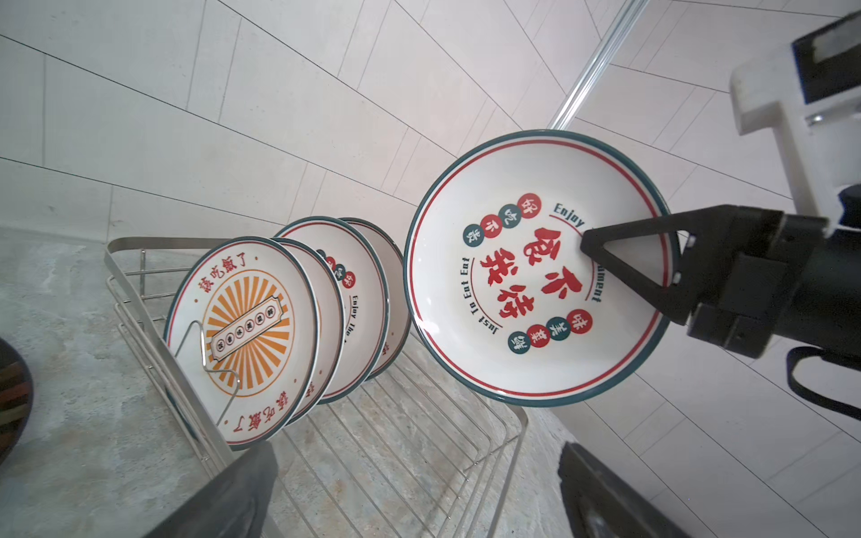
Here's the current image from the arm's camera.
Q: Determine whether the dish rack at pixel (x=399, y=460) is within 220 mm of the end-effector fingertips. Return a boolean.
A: False
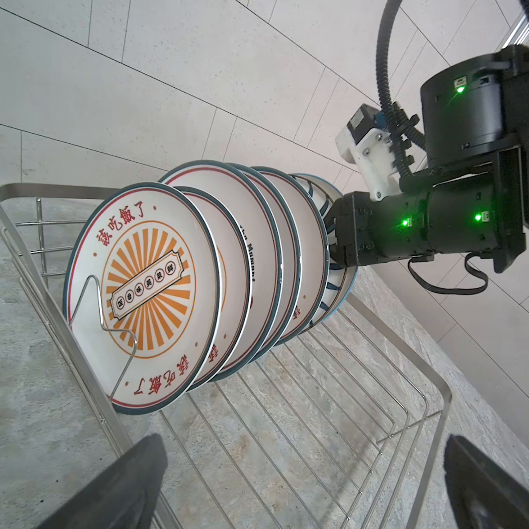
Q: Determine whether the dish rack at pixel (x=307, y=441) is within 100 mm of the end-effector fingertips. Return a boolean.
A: False
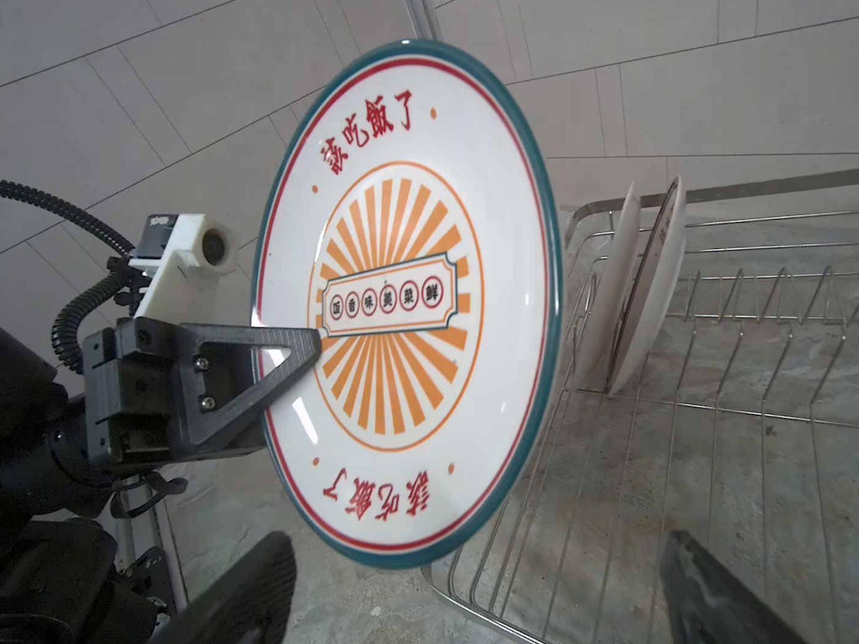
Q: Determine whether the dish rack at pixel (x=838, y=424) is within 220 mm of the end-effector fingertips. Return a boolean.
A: False
